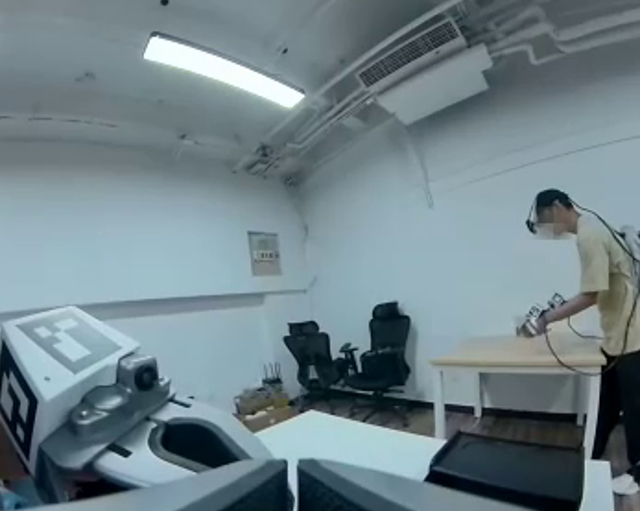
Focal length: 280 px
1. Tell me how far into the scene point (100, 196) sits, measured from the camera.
214.8 centimetres
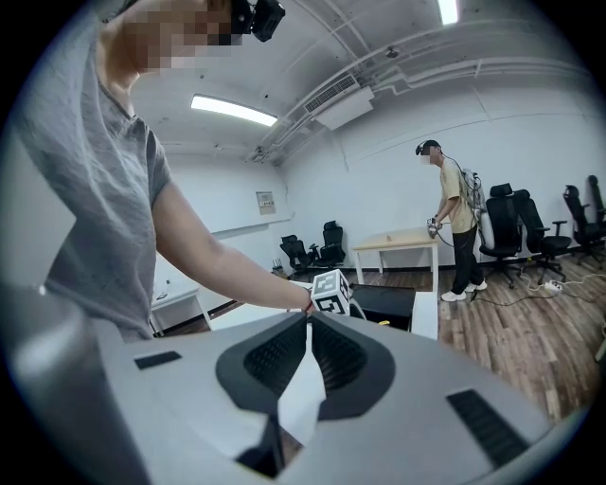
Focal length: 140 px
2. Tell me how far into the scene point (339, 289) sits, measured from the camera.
26.0 centimetres
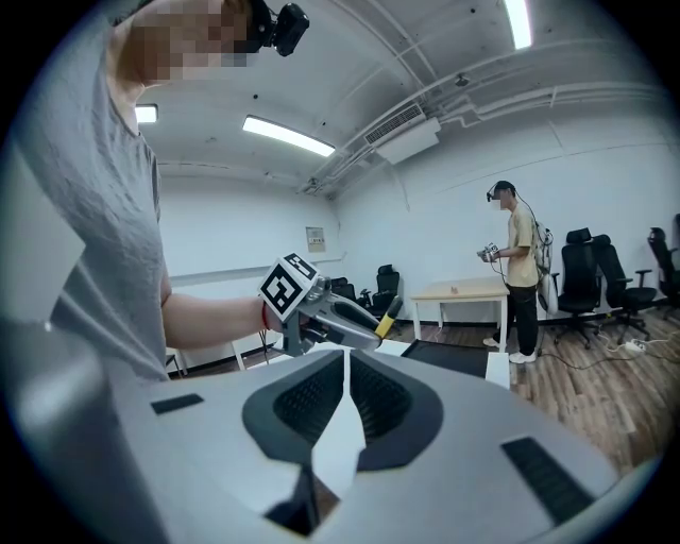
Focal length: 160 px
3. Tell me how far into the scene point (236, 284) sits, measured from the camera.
222.7 centimetres
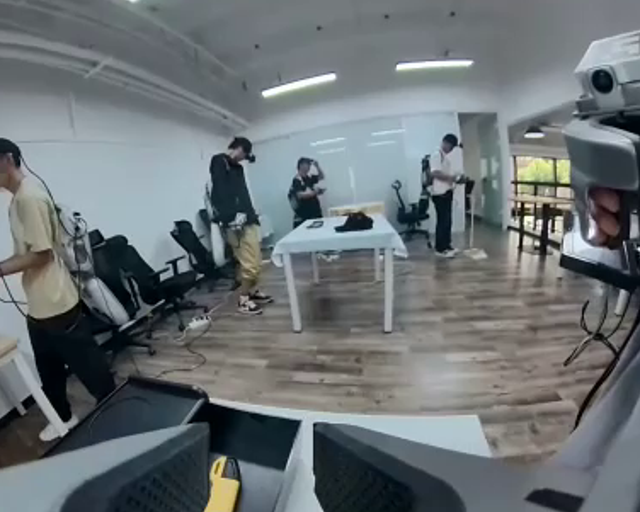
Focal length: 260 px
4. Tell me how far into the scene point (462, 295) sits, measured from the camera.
237.8 centimetres
